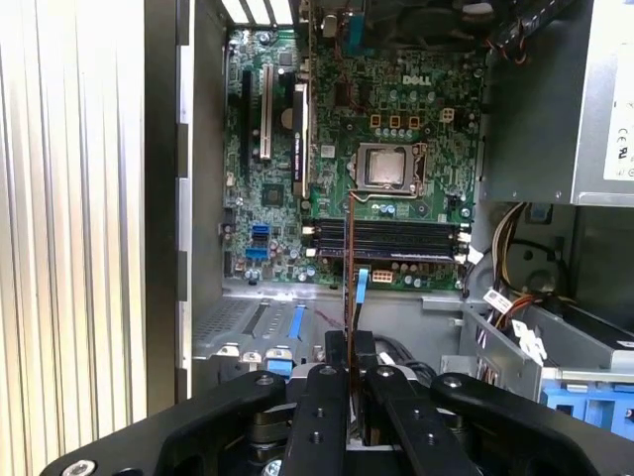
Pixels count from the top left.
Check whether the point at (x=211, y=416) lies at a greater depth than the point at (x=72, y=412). No.
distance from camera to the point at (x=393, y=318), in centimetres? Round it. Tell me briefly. Measured from the camera, the point at (x=393, y=318) is 42 cm away.
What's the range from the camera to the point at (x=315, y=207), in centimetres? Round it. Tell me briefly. The camera is separated from the point at (x=315, y=207) by 39 cm.
